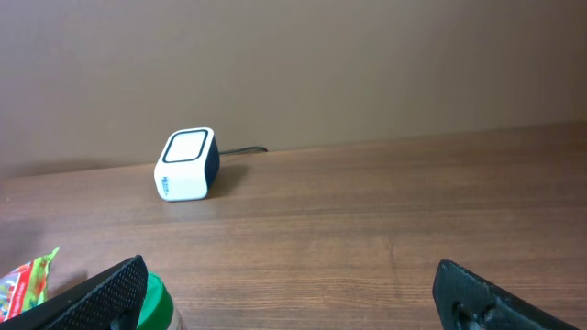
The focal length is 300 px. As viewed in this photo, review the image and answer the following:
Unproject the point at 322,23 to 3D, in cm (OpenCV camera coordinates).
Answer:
(5.6, -24.8, 52.3)

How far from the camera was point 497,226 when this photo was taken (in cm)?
35.3

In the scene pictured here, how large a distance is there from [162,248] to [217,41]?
1.234ft

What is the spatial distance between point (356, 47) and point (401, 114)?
0.160 m

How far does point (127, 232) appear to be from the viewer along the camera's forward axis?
0.451 m

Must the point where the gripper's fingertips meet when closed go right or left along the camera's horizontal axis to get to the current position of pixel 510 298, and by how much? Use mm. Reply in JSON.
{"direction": "right", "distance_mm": 51}

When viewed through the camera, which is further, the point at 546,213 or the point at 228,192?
the point at 228,192

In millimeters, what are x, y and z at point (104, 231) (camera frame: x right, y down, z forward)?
(-291, 105, 460)

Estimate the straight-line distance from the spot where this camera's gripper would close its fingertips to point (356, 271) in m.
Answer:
0.253

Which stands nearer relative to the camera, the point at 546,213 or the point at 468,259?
the point at 468,259

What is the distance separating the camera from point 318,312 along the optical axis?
28.5 centimetres

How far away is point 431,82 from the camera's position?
1.823 feet

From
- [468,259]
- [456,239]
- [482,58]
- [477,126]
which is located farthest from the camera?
[477,126]

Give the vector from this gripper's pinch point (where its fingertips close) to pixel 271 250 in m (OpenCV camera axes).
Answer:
(-0.024, 0.074, 0.276)

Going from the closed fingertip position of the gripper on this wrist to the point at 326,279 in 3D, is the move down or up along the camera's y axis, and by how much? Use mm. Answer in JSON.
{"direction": "down", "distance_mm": 89}

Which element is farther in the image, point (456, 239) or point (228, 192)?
point (228, 192)

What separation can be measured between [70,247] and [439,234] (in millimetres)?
513

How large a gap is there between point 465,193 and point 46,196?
77.1 cm

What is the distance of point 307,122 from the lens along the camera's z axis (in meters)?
0.613

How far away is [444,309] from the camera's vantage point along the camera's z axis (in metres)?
0.089

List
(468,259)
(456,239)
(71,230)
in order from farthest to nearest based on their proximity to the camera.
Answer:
1. (71,230)
2. (456,239)
3. (468,259)

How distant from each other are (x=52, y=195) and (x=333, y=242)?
58.9cm

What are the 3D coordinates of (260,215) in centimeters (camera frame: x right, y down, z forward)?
(-4.6, 7.7, 44.1)

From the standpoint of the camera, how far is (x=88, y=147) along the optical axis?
2.237 feet

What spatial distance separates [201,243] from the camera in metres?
0.403

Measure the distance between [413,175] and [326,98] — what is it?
223mm

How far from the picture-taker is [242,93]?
23.41 inches
